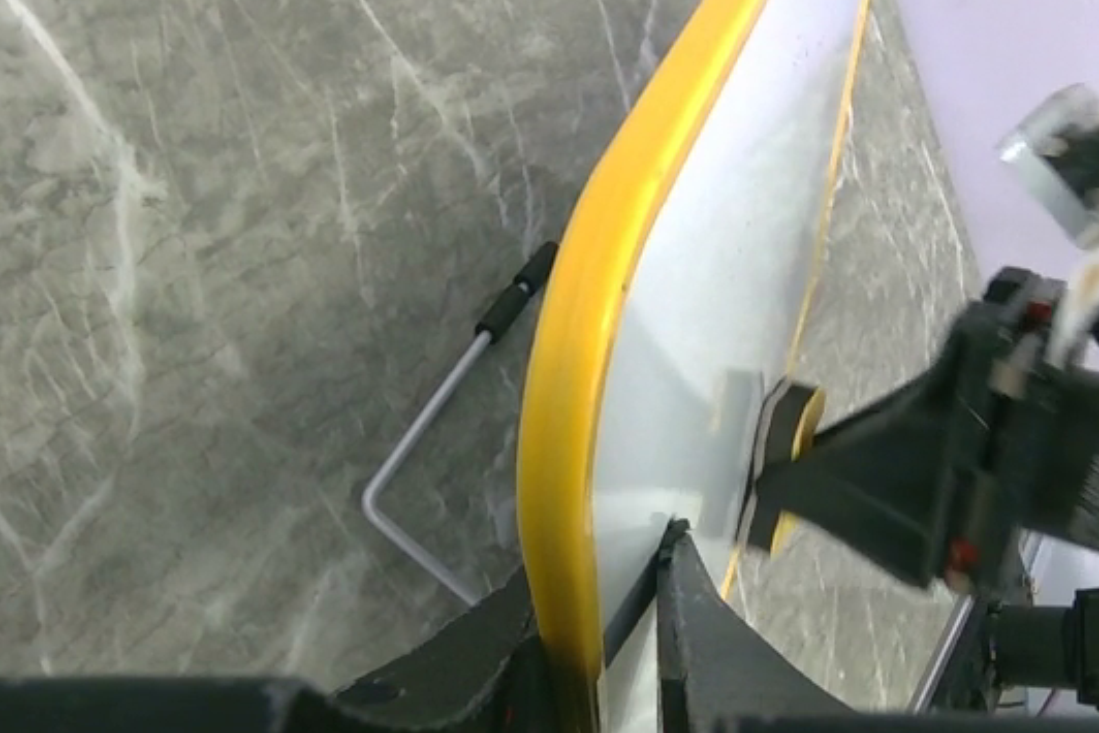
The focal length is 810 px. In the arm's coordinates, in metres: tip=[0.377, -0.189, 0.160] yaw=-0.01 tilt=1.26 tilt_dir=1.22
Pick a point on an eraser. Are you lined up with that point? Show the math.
Eraser: at (779, 447)
Where the gripper would land if lowered vertically: (289, 579)
Gap right in the image ≈ 0.148 m
Gap up in the image ≈ 0.057 m
Image right, in the arm's axes = (cos(yaw), sin(yaw)) = (cos(-0.01), sin(-0.01)) = (1.000, -0.010)
Image up, in the arm's axes = (-sin(yaw), cos(yaw)) = (0.010, 1.000)
Move = gap right × image right + gap up × image up = 0.148 × (1.000, -0.010) + 0.057 × (0.010, 1.000) = (0.149, 0.056) m
New position = tip + move = (0.377, -0.189) + (0.149, 0.056) = (0.526, -0.133) m
Distance to move = √(0.149² + 0.056²) = 0.159 m
Lined up (within 0.02 m)? 0.159 ≥ 0.02, so no
